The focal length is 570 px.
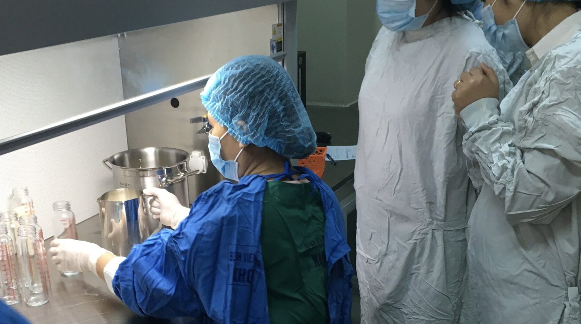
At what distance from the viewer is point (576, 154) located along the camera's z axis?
1.32m

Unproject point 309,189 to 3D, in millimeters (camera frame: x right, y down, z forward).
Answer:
(42, 63, 1329)

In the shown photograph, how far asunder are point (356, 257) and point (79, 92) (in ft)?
3.54

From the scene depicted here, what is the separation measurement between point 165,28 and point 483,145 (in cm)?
99

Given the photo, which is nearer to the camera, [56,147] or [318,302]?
[318,302]

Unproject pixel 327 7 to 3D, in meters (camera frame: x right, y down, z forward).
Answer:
(0.18, -0.79, 2.95)

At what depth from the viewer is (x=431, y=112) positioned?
5.50 ft

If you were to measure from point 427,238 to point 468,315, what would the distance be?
27 cm

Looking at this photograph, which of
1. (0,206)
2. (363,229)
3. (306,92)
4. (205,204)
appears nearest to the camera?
(205,204)

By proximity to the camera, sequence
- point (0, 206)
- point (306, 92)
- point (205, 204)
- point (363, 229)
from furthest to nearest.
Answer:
point (306, 92) > point (363, 229) > point (0, 206) > point (205, 204)

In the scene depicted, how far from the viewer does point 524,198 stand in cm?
138

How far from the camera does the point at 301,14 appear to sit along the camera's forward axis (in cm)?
303

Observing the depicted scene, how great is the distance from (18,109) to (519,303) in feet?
4.32

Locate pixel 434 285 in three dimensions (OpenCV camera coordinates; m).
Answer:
(0.42, 0.37, 1.73)

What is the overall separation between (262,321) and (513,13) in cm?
100

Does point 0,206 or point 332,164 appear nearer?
point 0,206

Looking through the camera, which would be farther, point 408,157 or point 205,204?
point 408,157

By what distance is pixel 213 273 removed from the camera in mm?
1199

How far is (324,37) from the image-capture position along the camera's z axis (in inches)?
118

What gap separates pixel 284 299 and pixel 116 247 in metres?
0.59

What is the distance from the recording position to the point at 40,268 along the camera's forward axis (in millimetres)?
1404

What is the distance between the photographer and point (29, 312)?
52.7 inches

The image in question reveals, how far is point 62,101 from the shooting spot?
134 cm
